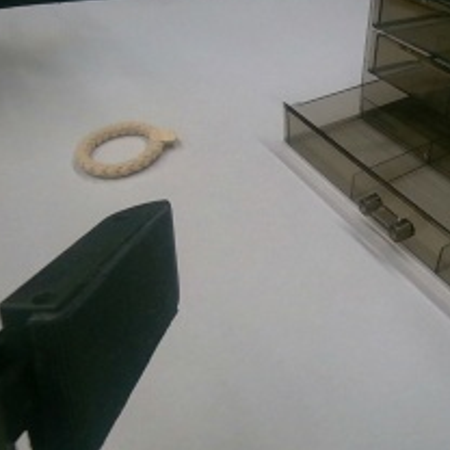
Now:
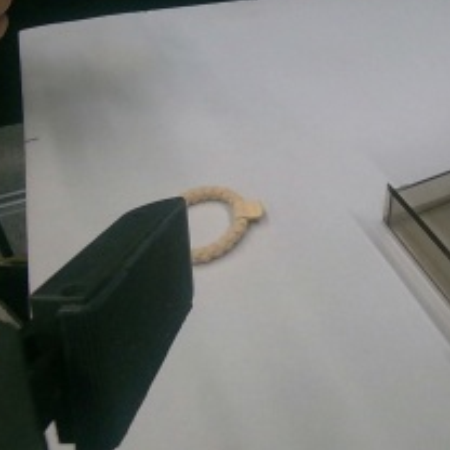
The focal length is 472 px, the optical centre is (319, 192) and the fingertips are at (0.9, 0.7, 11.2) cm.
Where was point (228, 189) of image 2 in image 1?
[144, 123]
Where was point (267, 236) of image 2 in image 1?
[180, 156]
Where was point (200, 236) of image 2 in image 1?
[118, 156]
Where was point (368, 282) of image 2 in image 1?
[271, 180]
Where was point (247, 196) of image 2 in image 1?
[161, 127]
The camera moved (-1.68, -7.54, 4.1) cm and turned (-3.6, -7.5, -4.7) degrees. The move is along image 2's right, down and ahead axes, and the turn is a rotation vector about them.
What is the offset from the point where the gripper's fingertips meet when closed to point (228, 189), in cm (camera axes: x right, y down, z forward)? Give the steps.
Match in image 1: (144, 123)
Lens distortion: small
With the camera's turn undone = (144, 123) rotated by (3.6, 7.5, 4.7) degrees = (217, 84)
Parallax in y = 84 - 189 = -105 px
Pixels from centre = 84 - 192 = -108 px
Depth = (focal length * move down - pixels from centre * move ahead) / parallax = (472 * (-7.54) - (-108) * 4.1) / (-105) = (-3558.88 - (-442.8)) / (-105) = -3116.08 / (-105) = 29.7 cm
Right of the camera = (x - centre x) * depth / focal length = (228 - 319) * 29.7 / 472 = -5.7 cm
Down from the camera = (y - centre y) * depth / focal length = (189 - 192) * 29.7 / 472 = -0.2 cm
Offset = (right, down, depth) - fingertips = (-5.7, -0.2, 29.7) - (0.9, 0.7, 11.2) = (-6.6, -0.9, 18.5) cm
Would closing now pinch that exact spot? no
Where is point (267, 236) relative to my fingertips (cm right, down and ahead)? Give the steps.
Match in image 1: (180, 156)
Lens distortion: small
With the camera's turn undone = (180, 156) rotated by (3.6, 7.5, 4.7) degrees = (249, 119)
Parallax in y = 119 - 236 = -117 px
Pixels from centre = 119 - 192 = -73 px
Depth = (focal length * move down - pixels from centre * move ahead) / parallax = (472 * (-7.54) - (-73) * 4.1) / (-117) = (-3558.88 - (-299.3)) / (-117) = -3259.58 / (-117) = 27.9 cm
Right of the camera = (x - centre x) * depth / focal length = (267 - 319) * 27.9 / 472 = -3.1 cm
Down from the camera = (y - centre y) * depth / focal length = (236 - 192) * 27.9 / 472 = 2.6 cm
Offset = (right, down, depth) - fingertips = (-3.1, 2.6, 27.9) - (0.9, 0.7, 11.2) = (-4.0, 1.9, 16.7) cm
Would closing now pinch that exact spot? no
